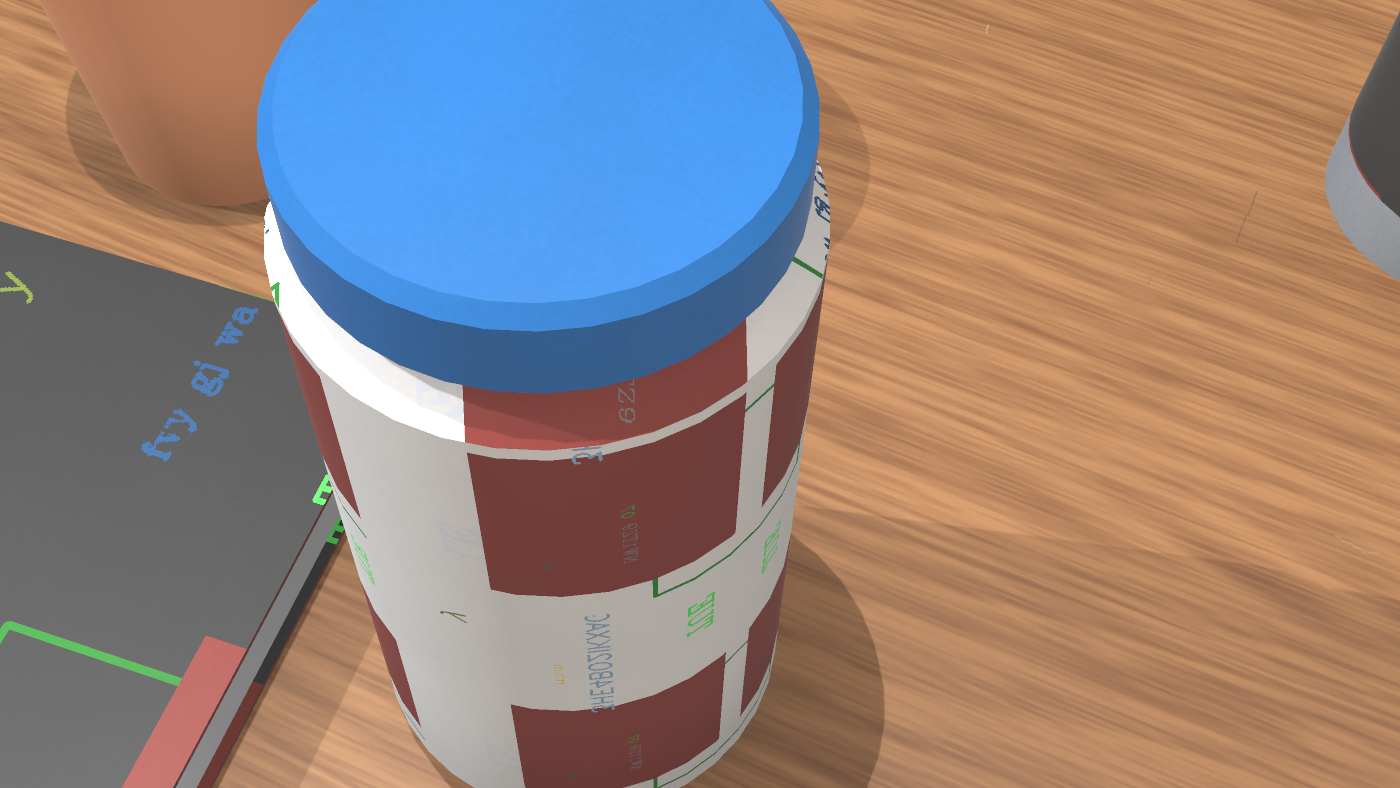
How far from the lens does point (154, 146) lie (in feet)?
1.098

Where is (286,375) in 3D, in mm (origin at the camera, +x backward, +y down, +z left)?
(-309, -3, 75)

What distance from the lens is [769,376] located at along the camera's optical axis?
19.2 cm

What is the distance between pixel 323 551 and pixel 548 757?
0.239 feet

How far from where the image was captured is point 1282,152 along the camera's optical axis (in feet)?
1.198

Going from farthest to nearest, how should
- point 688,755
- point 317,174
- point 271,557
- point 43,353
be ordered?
point 43,353 > point 271,557 > point 688,755 > point 317,174

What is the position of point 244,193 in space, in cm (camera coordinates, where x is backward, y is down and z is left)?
(-34.8, -4.1, 9.4)

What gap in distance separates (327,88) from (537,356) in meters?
0.039

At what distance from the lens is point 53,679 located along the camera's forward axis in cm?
27.5

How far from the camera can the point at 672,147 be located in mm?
180

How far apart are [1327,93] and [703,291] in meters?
0.252

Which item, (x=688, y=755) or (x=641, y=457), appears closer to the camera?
(x=641, y=457)

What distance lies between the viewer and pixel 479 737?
0.254 metres

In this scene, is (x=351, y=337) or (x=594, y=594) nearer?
(x=351, y=337)

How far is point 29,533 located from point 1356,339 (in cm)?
25.2

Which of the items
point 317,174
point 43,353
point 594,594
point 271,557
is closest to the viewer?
point 317,174

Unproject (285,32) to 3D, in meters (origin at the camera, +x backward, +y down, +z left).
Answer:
(-0.318, -0.068, 0.078)

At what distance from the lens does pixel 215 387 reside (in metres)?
0.307

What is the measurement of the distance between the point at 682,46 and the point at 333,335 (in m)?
0.050

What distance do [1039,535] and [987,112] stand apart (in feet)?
0.346

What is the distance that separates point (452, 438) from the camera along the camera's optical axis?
18.2 centimetres

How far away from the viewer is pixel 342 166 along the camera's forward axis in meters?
0.177

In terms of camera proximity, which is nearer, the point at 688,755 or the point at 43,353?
the point at 688,755
